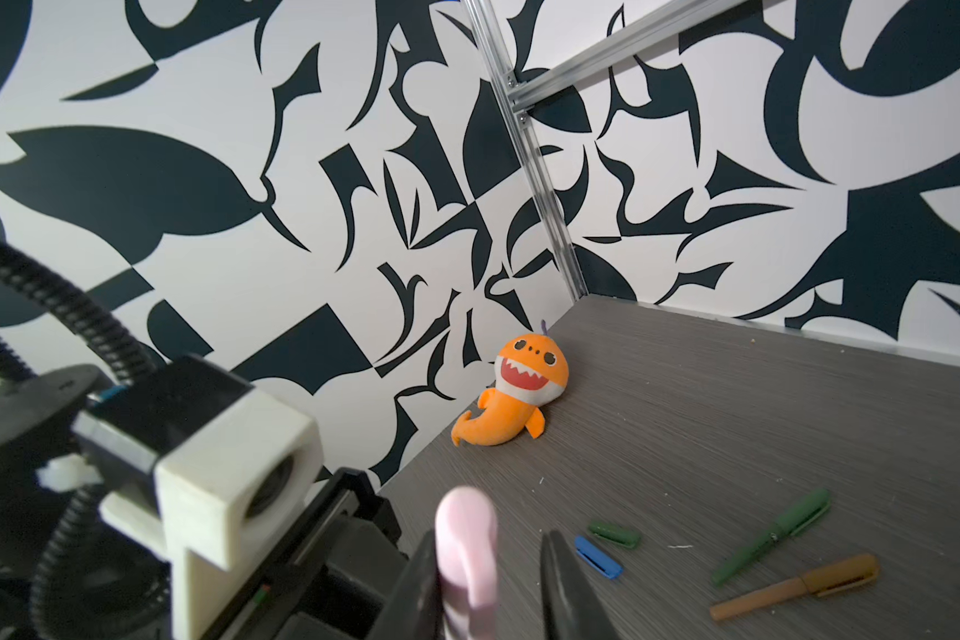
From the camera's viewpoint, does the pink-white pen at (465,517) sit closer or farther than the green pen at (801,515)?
closer
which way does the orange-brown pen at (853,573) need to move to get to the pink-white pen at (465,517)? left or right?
left
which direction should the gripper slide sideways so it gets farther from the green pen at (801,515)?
left
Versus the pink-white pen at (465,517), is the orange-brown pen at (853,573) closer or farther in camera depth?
farther
